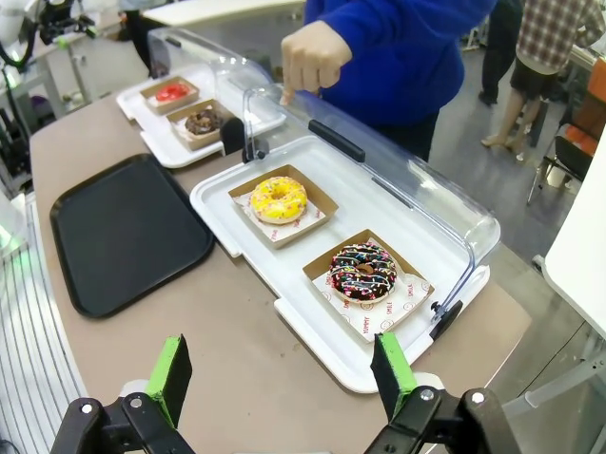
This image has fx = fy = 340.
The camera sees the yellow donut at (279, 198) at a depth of 569 mm.
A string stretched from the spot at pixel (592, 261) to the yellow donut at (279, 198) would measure 632 mm.
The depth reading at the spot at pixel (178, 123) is 768 mm.
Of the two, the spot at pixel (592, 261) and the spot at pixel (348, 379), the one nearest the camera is the spot at pixel (348, 379).
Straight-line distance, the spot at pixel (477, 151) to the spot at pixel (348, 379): 2412 mm.
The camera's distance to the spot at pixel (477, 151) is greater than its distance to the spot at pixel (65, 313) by 1859 mm.
